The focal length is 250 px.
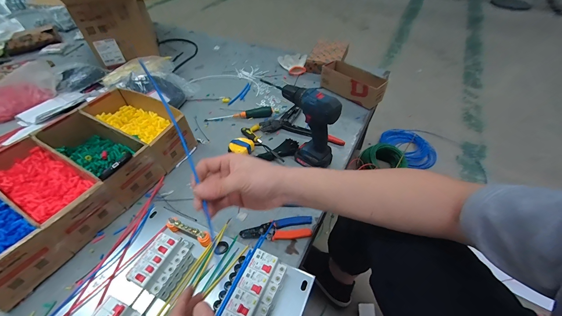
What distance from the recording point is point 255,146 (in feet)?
2.474

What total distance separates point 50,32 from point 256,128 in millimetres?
1374

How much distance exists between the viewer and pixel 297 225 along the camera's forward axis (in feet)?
1.903

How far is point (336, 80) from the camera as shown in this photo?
93.4 cm

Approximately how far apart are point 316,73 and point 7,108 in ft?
3.825

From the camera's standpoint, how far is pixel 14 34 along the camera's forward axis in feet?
4.254

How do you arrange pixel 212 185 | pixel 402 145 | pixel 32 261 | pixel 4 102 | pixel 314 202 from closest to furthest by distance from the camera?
pixel 212 185, pixel 314 202, pixel 32 261, pixel 4 102, pixel 402 145

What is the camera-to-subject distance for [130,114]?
2.681 feet

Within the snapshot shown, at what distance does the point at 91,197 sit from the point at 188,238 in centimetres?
22.1

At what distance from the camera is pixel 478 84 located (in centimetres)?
217.9

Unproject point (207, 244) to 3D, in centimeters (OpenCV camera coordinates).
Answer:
(-15.9, 18.7, 54.3)

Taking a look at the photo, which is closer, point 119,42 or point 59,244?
point 59,244

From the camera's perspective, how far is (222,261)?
0.519 m

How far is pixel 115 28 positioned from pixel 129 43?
2.78 inches

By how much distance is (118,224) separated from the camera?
59.8cm

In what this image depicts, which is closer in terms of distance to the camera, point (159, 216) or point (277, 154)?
point (159, 216)

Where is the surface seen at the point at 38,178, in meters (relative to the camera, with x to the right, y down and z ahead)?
(-0.595, 0.049, 0.619)

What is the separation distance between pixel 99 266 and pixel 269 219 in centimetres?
36.8

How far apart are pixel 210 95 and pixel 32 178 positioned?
1.885ft

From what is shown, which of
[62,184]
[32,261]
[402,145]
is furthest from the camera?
[402,145]

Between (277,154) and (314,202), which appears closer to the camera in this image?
(314,202)

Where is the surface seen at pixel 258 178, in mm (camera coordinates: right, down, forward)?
(-30, 28, 339)

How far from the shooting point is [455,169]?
136.1 cm
